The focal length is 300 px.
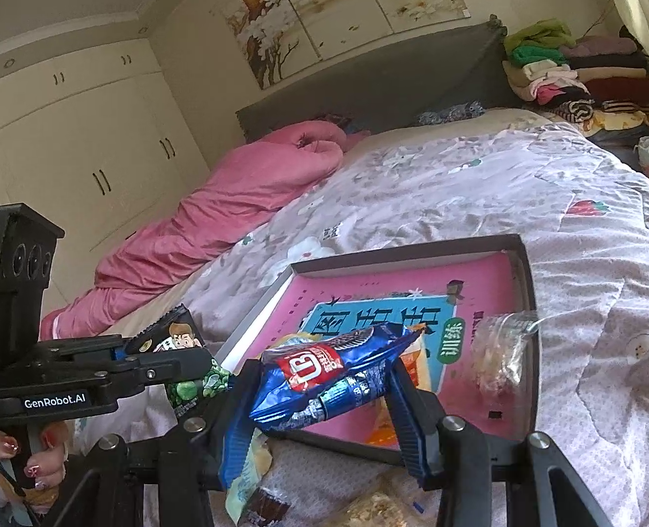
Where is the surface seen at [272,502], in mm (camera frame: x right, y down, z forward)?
(-36, 162, 157)

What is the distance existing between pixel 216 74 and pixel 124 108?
919 millimetres

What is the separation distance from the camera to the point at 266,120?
2.256m

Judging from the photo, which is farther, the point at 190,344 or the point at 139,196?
the point at 139,196

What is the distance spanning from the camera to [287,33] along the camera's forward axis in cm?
191.6

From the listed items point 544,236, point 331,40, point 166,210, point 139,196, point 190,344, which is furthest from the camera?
point 166,210

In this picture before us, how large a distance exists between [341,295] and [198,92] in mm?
2997

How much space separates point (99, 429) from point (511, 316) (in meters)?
0.525

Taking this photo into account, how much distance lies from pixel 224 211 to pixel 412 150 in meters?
0.594

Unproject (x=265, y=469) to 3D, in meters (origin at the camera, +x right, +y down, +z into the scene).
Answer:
(-0.045, 0.156, 0.189)

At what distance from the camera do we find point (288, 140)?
1203 mm

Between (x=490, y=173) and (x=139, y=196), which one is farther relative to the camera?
(x=139, y=196)

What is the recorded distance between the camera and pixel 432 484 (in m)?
0.056

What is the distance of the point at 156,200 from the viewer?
2.365m

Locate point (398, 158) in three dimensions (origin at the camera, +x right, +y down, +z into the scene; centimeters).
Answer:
(22.2, -32.3, 86.3)

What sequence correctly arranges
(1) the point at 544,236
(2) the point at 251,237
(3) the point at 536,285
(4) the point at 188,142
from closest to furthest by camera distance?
(3) the point at 536,285 < (1) the point at 544,236 < (2) the point at 251,237 < (4) the point at 188,142

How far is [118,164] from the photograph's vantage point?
2054 mm

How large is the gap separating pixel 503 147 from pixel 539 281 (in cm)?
59.8

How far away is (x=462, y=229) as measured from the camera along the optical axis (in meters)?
0.395

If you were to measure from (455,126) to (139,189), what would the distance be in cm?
242.9

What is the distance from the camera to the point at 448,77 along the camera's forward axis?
5.103ft

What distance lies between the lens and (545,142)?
0.604 m
